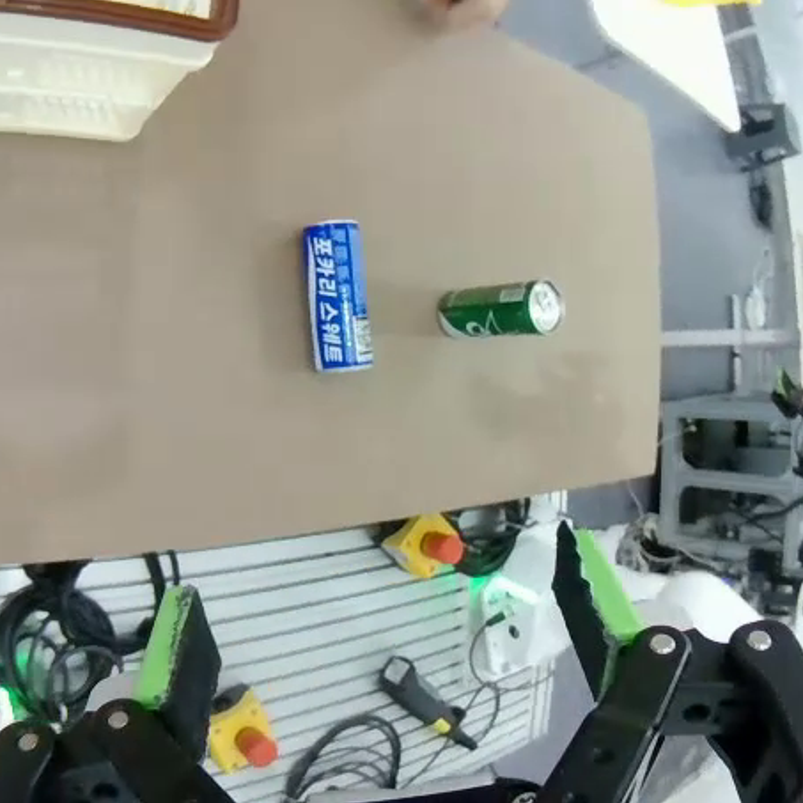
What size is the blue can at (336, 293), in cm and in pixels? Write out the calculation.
Real size ~ 13.1 cm
Opposite edges: (330, 220), (344, 368)
Size in pixels = sqrt((344 - 330)**2 + (368 - 220)**2) = 149 px
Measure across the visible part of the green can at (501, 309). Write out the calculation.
Real size ~ 4.9 cm
Opposite edges: (500, 283), (502, 333)
Size in pixels = sqrt((502 - 500)**2 + (333 - 283)**2) = 50 px
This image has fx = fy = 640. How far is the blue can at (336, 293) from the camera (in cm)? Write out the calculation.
Depth = focal length * real size / size in pixels = 640 * 13.1 / 149 = 56.3 cm
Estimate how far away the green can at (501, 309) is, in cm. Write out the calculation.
Depth = focal length * real size / size in pixels = 640 * 4.9 / 50 = 62.7 cm
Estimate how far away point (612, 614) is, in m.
0.101
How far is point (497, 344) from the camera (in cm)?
73.3
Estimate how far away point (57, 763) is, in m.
0.080
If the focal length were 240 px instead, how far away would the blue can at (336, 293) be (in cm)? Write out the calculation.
Depth = focal length * real size / size in pixels = 240 * 13.1 / 149 = 21.1 cm
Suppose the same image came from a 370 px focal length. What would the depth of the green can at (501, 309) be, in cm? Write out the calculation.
Depth = focal length * real size / size in pixels = 370 * 4.9 / 50 = 36.3 cm
